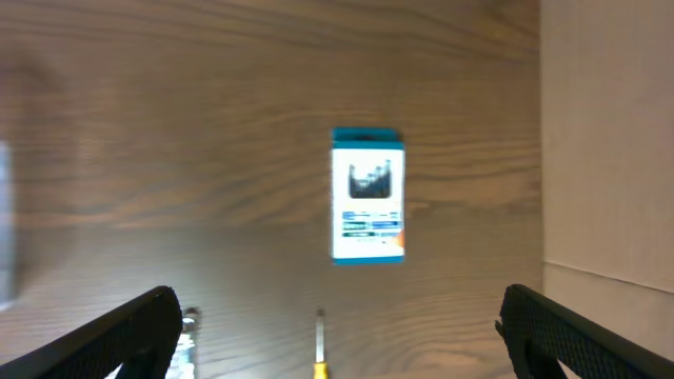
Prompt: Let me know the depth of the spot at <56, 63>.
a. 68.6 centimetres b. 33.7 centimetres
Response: b. 33.7 centimetres

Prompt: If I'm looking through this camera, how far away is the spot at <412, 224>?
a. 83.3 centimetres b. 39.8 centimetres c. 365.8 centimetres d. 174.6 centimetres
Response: b. 39.8 centimetres

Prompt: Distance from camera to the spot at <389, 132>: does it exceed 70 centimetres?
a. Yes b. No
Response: b. No

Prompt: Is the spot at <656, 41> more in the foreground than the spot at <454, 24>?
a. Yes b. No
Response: a. Yes

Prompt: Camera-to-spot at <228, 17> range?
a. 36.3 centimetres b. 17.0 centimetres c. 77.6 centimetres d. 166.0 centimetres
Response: a. 36.3 centimetres

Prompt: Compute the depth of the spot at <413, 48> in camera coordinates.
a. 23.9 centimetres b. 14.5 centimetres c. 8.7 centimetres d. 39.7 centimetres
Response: d. 39.7 centimetres

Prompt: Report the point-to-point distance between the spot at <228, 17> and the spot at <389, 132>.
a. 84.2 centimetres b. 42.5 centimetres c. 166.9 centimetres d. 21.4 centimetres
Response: d. 21.4 centimetres

